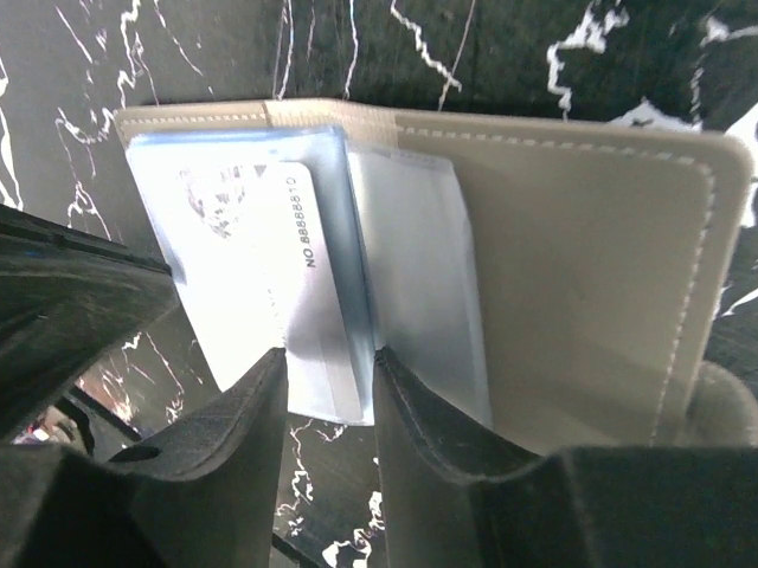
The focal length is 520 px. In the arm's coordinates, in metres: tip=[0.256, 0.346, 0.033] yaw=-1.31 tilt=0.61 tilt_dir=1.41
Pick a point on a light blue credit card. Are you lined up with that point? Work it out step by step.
Light blue credit card: at (248, 253)
Spot straight below the gripper: (332, 350)
Error right in the image ≈ -0.025 m
Error up in the image ≈ 0.027 m
Image right, in the arm's axes = (cos(yaw), sin(yaw)) = (cos(-1.31), sin(-1.31)) = (0.258, -0.966)
Image up, in the arm's axes = (-sin(yaw), cos(yaw)) = (0.966, 0.258)
Move = error right · image right + error up · image up = -0.025 · (0.258, -0.966) + 0.027 · (0.966, 0.258) = (0.020, 0.031) m
Target = tip + move = (0.256, 0.346) + (0.020, 0.031) = (0.276, 0.377) m
Distance to move = √(0.020² + 0.031²) = 0.037 m
Lined up (within 0.02 m)? 0.037 ≥ 0.02, so no
